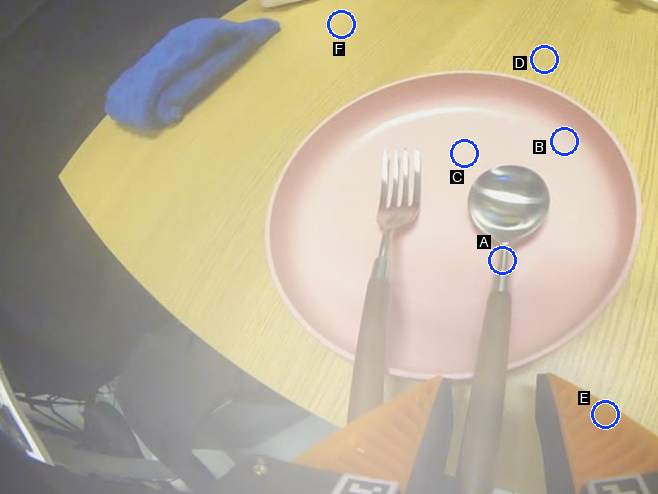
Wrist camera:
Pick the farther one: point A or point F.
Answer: point F
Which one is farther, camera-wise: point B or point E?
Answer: point B
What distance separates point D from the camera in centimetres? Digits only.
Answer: 24.6
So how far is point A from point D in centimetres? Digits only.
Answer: 21.6
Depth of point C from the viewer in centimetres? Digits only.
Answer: 21.4
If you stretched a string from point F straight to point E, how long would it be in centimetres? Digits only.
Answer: 45.0
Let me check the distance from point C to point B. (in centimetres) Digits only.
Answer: 6.0
